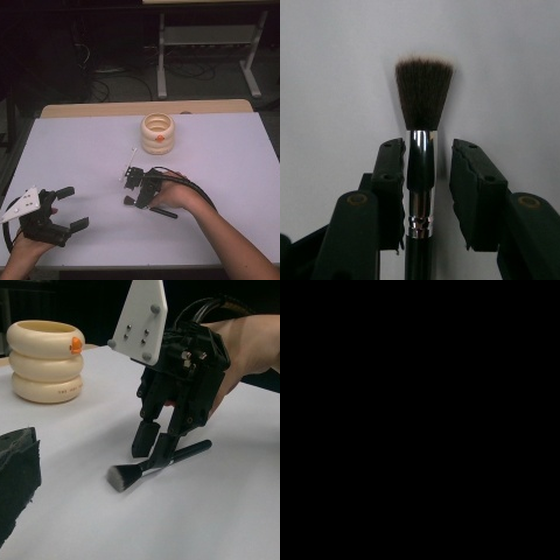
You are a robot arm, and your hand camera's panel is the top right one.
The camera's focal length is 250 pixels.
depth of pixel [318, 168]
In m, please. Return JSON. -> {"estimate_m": 0.118}
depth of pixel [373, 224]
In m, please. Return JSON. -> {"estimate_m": 0.057}
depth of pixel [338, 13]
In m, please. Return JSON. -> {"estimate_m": 0.116}
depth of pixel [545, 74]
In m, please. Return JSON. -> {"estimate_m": 0.117}
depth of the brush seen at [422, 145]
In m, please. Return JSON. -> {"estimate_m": 0.091}
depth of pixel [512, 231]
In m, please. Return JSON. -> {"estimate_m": 0.063}
